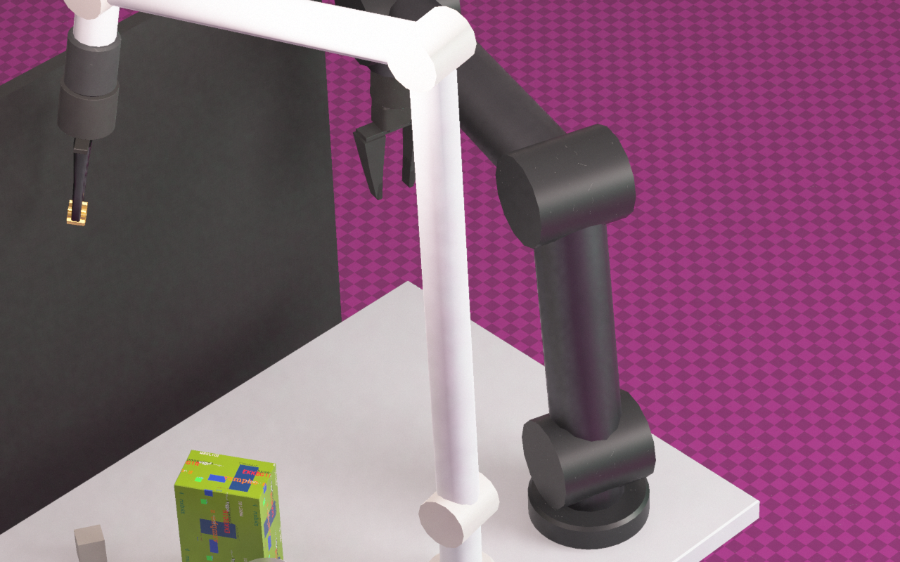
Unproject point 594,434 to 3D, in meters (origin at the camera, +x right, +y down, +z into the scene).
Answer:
(0.160, 0.171, 3.728)

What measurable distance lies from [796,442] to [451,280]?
5.937ft

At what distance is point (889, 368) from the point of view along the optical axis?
5.29 meters

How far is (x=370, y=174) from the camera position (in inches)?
160.00

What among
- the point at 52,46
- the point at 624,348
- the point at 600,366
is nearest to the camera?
the point at 600,366

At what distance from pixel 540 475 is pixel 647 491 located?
0.13 metres

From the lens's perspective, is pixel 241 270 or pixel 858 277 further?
pixel 858 277

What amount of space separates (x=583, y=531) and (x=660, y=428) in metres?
1.43

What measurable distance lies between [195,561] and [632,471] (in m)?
0.50

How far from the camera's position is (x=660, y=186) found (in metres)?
5.67

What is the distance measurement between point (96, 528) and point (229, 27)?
656 millimetres

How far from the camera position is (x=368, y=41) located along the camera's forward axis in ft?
10.89

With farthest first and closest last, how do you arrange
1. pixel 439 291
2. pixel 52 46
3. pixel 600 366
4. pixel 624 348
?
pixel 52 46 → pixel 624 348 → pixel 600 366 → pixel 439 291

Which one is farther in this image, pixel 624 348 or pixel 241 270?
pixel 624 348

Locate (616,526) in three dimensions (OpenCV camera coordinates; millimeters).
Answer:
(187, 276, 3775)

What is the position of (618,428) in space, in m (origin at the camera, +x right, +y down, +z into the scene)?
(0.188, 0.165, 3.745)

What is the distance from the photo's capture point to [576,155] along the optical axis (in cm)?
356.9

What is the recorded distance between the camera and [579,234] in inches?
141.58

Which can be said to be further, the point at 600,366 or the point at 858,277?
the point at 858,277

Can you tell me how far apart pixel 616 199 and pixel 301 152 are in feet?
2.24

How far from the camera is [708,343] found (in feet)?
17.54

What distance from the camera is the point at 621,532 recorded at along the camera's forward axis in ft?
12.41

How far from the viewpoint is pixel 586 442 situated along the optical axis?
3.73 metres
